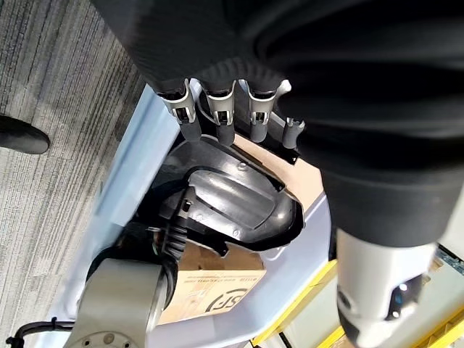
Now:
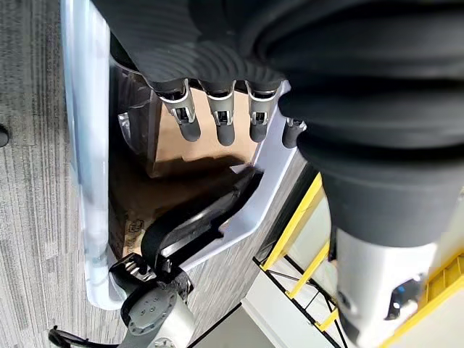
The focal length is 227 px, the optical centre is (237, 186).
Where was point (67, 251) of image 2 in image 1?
[58, 273]
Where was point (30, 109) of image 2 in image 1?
[79, 126]
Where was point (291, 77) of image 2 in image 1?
on the gripper
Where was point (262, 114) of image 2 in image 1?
on the gripper
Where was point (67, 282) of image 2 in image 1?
[44, 307]
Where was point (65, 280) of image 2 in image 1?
[43, 305]
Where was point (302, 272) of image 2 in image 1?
out of view
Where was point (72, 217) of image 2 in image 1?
[76, 238]
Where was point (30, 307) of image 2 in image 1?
out of view
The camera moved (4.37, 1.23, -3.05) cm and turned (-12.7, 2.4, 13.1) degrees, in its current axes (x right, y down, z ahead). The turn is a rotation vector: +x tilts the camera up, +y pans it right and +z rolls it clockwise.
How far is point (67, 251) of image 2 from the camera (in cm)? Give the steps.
Same point in image 1: (58, 273)
Lens distortion: small
Without the rotation = (58, 273) rotated by (12.7, -2.4, -13.1) degrees = (75, 258)
Disparity in x = 75 - 67 = 8 px, too small to triangulate
Depth ≈ 77.0 cm
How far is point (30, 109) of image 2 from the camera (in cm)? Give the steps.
Same point in image 1: (79, 126)
Lens distortion: small
Without the rotation = (79, 126) rotated by (12.7, -2.4, -13.1) degrees = (36, 110)
Disparity in x = 36 - 30 = 6 px, too small to triangulate
Depth ≈ 50.5 cm
